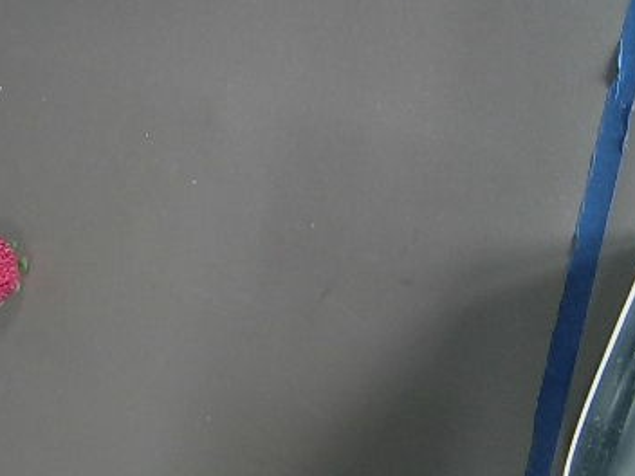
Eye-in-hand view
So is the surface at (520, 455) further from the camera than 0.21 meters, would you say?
yes
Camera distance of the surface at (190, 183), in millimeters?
348 millimeters
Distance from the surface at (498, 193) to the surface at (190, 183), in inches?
4.9 inches
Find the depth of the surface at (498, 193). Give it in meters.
0.330 meters
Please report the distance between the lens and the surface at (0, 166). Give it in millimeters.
362 millimeters
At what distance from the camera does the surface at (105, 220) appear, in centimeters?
35.2 centimeters
